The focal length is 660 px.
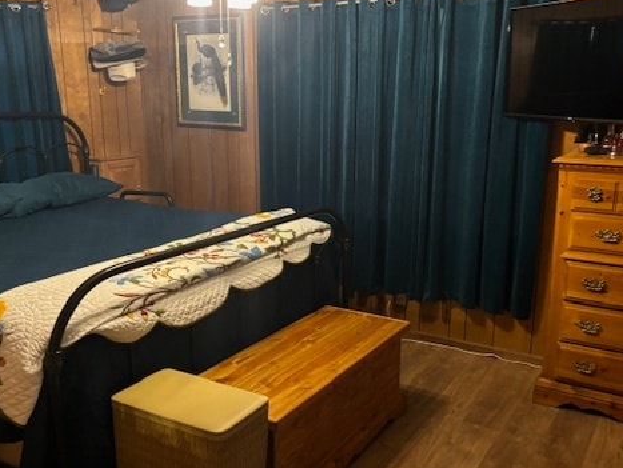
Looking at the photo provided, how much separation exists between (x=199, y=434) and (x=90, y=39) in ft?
11.0

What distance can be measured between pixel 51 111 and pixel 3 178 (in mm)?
509

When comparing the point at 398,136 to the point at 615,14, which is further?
the point at 398,136

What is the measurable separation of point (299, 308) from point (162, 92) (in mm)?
2324

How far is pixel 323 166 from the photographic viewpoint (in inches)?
154

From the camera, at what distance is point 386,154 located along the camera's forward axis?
3.72m

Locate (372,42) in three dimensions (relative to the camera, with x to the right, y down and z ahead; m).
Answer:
(0.33, -1.04, 3.62)

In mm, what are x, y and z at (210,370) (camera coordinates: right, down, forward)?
(-366, 492, 2393)

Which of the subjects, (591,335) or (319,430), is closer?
(319,430)

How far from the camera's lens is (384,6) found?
3.55 m

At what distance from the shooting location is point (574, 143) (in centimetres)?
319

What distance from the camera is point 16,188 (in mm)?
3611

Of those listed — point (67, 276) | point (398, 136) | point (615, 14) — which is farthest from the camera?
point (398, 136)

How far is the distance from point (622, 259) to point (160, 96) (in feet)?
10.4

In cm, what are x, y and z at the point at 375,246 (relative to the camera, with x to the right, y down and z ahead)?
(37, 7, 383)

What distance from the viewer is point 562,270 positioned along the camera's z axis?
2873mm

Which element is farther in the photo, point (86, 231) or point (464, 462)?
point (86, 231)

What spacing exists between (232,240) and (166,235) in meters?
0.53

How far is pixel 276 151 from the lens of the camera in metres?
4.08

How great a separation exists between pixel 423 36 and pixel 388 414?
192cm

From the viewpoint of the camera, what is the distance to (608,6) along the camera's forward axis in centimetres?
275

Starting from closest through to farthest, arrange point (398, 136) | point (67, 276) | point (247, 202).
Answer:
point (67, 276) → point (398, 136) → point (247, 202)

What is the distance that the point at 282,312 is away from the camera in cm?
285
